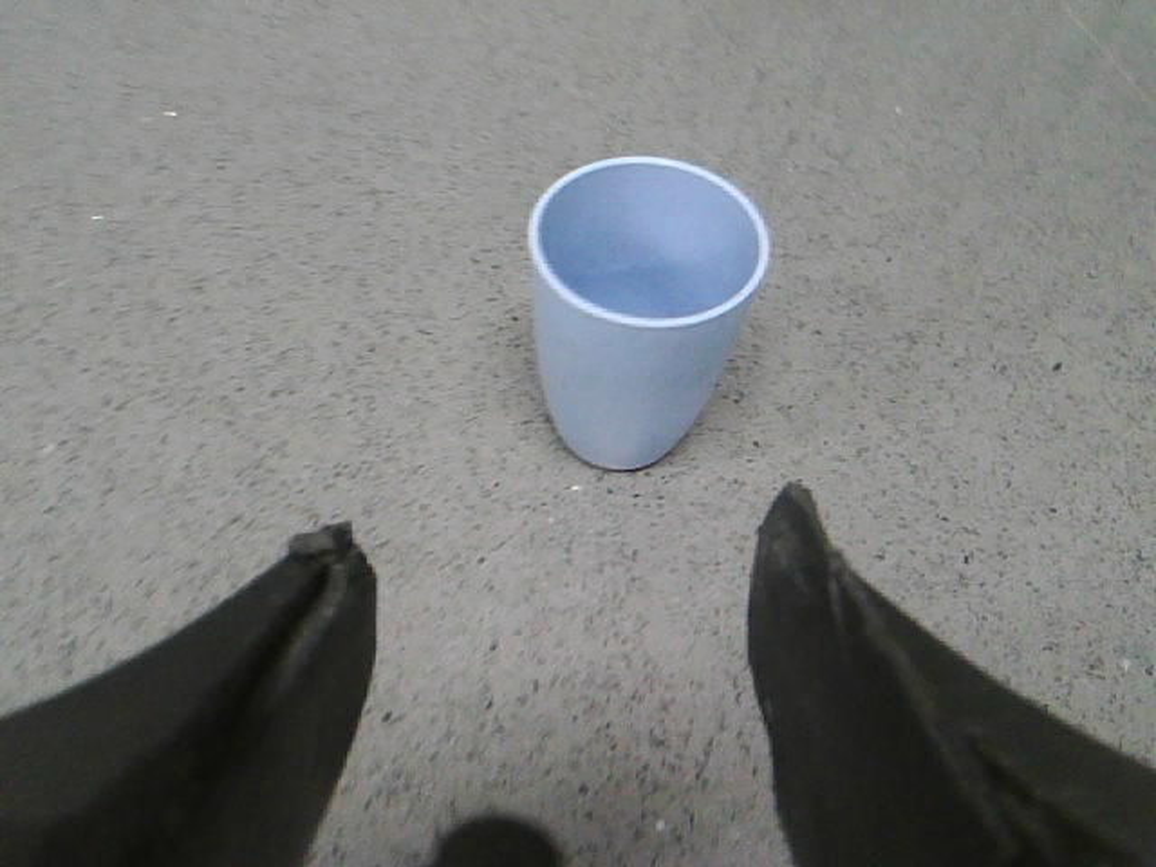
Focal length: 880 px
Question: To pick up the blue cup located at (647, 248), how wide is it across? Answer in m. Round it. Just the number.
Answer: 0.07

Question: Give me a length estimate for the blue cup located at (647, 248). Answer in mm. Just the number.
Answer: 116

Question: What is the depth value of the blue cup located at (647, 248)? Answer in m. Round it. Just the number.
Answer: 0.33

